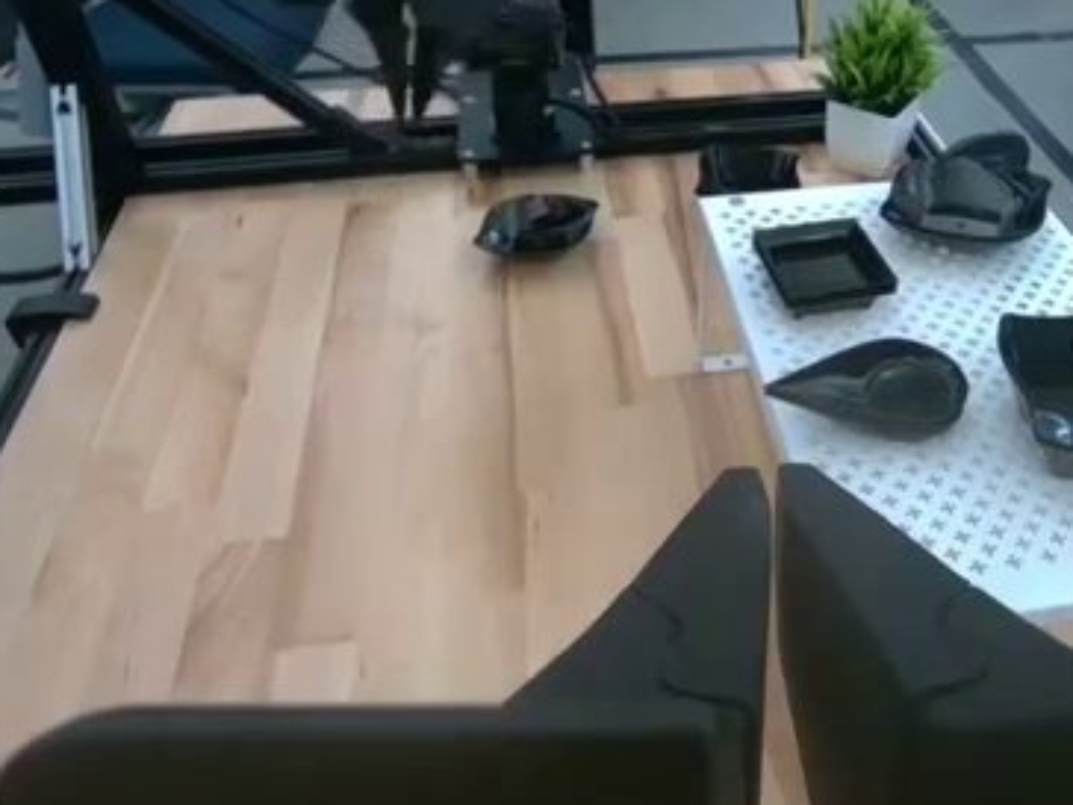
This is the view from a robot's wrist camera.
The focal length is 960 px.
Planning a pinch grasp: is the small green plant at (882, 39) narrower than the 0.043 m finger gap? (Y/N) N
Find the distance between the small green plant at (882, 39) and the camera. I'd say 81.1 cm.
